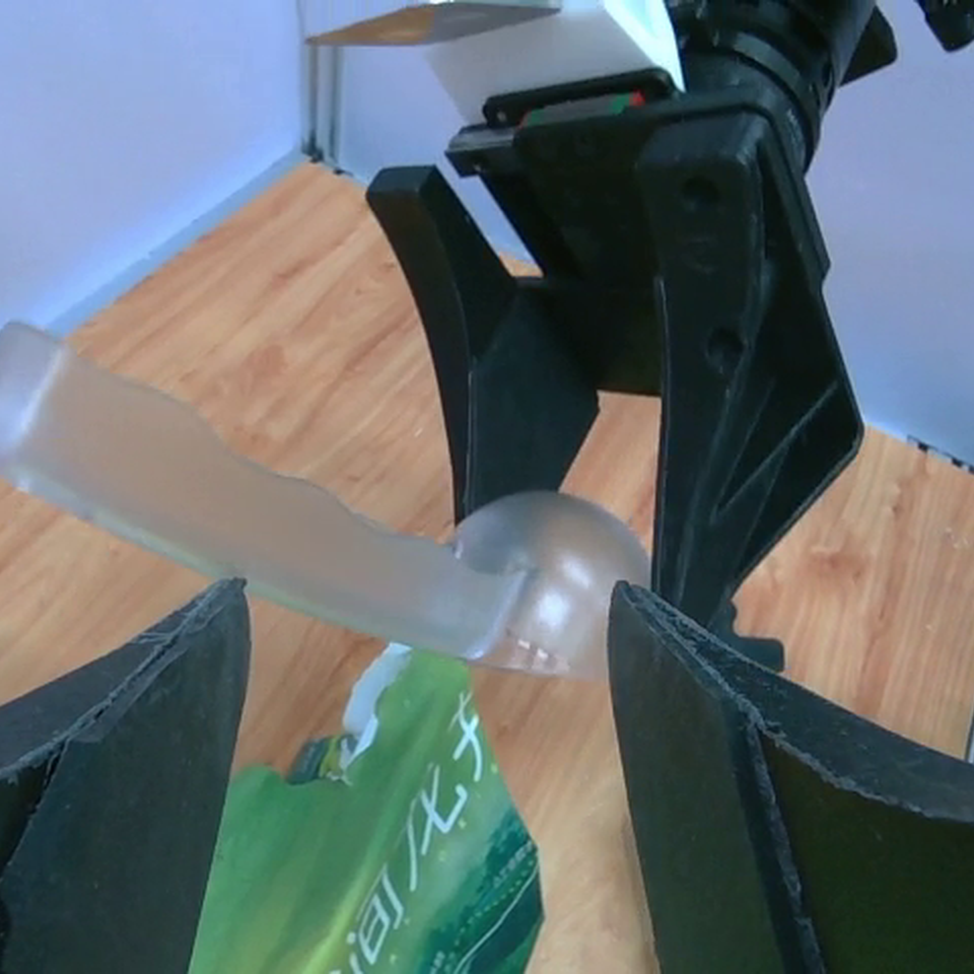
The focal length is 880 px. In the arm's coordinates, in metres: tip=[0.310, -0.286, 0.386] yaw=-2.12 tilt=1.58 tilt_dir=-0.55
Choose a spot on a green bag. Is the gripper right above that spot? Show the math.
Green bag: pixel (372, 877)
Spot straight below the gripper: (383, 902)
Error right in the image ≈ -0.005 m
Error up in the image ≈ 0.004 m
Image right, in the arm's axes = (cos(yaw), sin(yaw)) = (cos(-2.12), sin(-2.12)) = (-0.522, -0.853)
Image up, in the arm's axes = (-sin(yaw), cos(yaw)) = (0.853, -0.522)
Move = error right × image right + error up × image up = -0.005 × (-0.522, -0.853) + 0.004 × (0.853, -0.522) = (0.006, 0.002) m
Goal = tip + move = (0.310, -0.286) + (0.006, 0.002) = (0.316, -0.284) m
Distance to move = √(0.006² + 0.002²) = 0.006 m
Lined up (within 0.02 m)? 0.006 < 0.02, so yes
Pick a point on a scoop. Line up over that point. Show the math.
Scoop: pixel (98, 445)
Spot straight below the gripper: (383, 902)
Error right in the image ≈ -0.050 m
Error up in the image ≈ 0.006 m
Image right, in the arm's axes = (cos(yaw), sin(yaw)) = (cos(-2.12), sin(-2.12)) = (-0.522, -0.853)
Image up, in the arm's axes = (-sin(yaw), cos(yaw)) = (0.853, -0.522)
Move = error right × image right + error up × image up = -0.050 × (-0.522, -0.853) + 0.006 × (0.853, -0.522) = (0.031, 0.040) m
Goal = tip + move = (0.310, -0.286) + (0.031, 0.040) = (0.341, -0.246) m
Distance to move = √(0.031² + 0.040²) = 0.051 m
Lined up already (within 0.02 m)? 0.051 ≥ 0.02, so no
